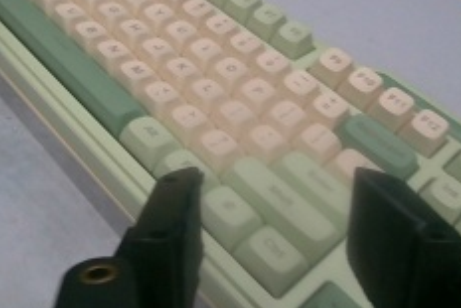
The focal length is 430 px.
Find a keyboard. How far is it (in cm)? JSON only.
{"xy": [175, 76], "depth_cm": 20.2}
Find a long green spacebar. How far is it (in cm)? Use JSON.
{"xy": [88, 82], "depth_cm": 19.0}
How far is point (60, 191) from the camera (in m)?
0.186
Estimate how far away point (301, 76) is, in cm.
20.9
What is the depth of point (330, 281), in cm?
15.5
